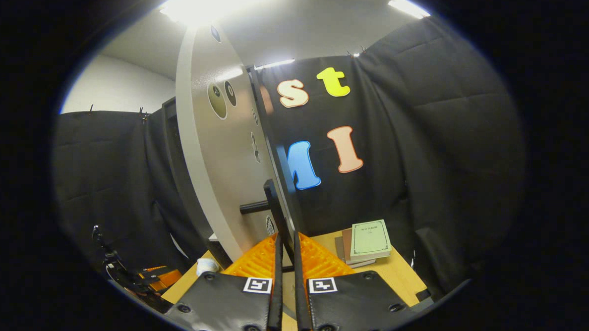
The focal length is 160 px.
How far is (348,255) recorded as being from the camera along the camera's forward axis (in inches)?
10.79

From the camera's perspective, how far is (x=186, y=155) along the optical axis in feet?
0.254

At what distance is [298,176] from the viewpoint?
0.447 meters

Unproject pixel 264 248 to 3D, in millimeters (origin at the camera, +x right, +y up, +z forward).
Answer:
(-21, -69, 98)

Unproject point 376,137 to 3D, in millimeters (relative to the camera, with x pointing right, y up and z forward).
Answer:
(246, 94, 425)

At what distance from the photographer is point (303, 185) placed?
17.70 inches

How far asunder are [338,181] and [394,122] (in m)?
0.260

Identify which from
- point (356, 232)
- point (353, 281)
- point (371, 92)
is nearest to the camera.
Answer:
point (353, 281)

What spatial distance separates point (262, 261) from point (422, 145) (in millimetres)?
426

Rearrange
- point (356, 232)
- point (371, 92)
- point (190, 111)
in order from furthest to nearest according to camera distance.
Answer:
point (371, 92) → point (356, 232) → point (190, 111)

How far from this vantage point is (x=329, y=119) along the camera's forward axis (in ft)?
1.461

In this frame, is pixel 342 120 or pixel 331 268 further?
pixel 342 120

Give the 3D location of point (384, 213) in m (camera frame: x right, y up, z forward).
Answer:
(0.293, -0.175, 0.431)

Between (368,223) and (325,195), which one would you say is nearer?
(368,223)

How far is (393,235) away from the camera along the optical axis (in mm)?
406

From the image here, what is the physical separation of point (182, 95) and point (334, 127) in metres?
0.427

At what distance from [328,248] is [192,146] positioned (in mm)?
412

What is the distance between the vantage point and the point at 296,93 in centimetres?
43.8

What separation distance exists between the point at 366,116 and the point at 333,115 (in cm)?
10.5

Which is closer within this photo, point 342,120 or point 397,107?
point 397,107

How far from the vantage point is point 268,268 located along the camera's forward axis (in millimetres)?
73

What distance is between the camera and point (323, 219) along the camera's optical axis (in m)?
0.461

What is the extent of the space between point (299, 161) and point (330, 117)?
178 mm
